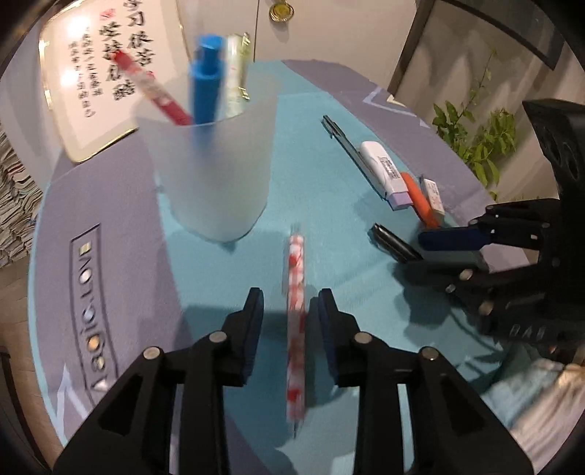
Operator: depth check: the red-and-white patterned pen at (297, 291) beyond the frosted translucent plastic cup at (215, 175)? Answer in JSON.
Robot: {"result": true}
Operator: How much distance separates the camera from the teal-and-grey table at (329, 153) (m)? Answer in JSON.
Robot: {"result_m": 0.212}
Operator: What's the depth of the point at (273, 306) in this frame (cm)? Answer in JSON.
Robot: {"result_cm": 13.4}
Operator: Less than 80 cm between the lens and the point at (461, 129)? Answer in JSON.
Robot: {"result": true}
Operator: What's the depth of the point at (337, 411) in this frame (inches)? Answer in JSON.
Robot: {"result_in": 4.1}
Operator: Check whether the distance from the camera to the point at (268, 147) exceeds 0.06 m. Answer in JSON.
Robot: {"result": true}
